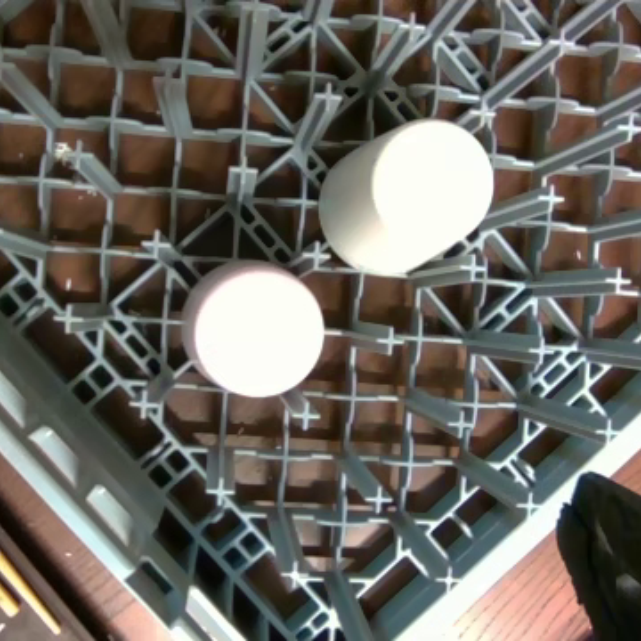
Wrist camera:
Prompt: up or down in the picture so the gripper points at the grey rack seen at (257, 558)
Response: down

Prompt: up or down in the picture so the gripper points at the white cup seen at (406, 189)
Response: up

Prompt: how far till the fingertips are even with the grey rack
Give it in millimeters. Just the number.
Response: 186

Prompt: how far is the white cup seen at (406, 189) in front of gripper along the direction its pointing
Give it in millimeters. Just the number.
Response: 187

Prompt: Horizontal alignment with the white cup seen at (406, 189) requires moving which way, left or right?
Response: right

